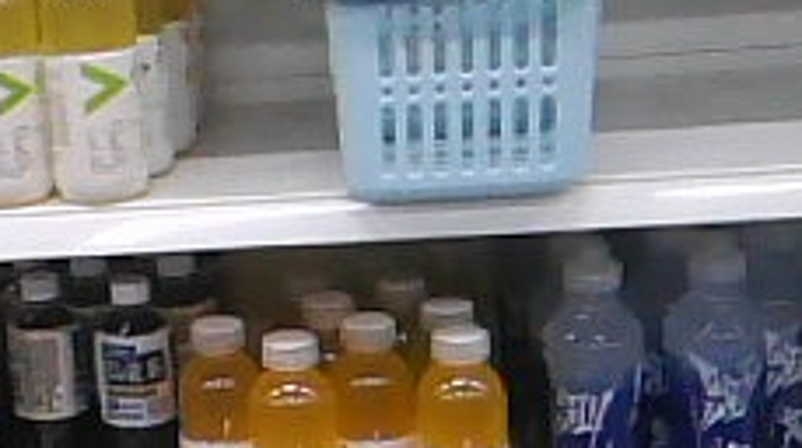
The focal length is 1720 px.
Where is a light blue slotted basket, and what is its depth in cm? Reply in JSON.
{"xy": [460, 26], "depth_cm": 105.5}
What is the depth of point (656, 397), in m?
1.276
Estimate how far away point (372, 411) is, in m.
1.233
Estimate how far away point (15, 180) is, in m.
1.162
